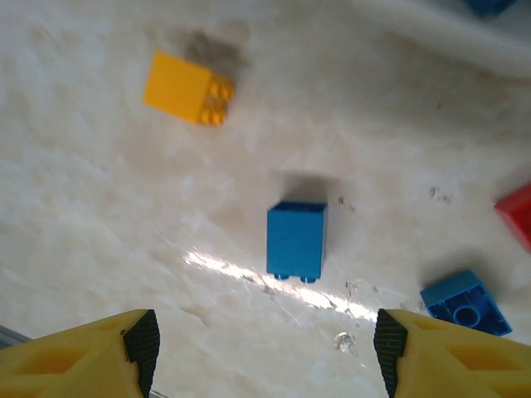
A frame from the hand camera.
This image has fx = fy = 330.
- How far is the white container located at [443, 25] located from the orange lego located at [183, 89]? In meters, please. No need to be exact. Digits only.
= 0.15
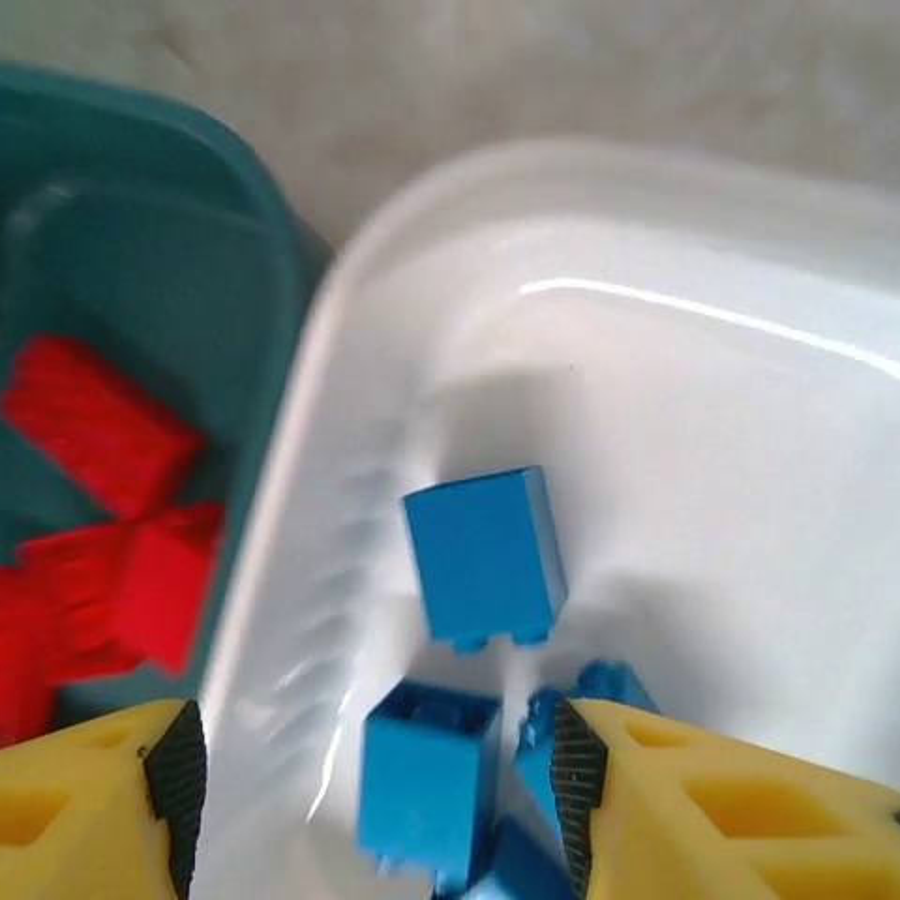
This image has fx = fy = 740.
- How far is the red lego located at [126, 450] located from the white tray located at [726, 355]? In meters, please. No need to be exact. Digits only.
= 0.18
